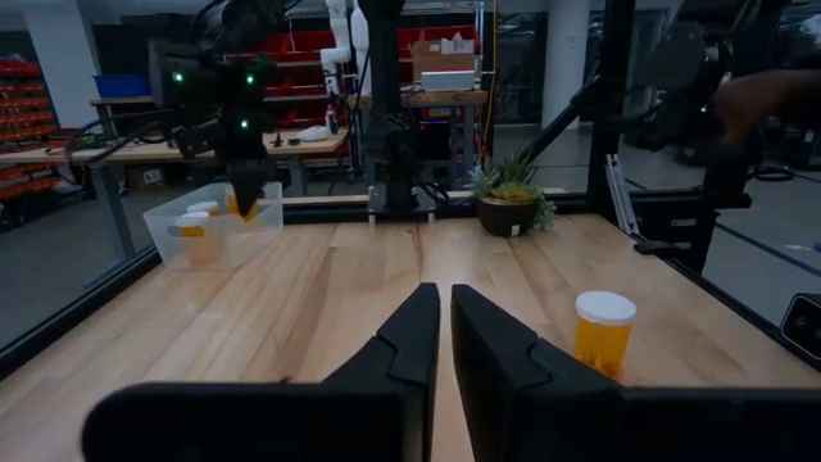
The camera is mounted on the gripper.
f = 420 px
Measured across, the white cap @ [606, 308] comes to 4.6 cm.
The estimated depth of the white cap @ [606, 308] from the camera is 33.7 cm.
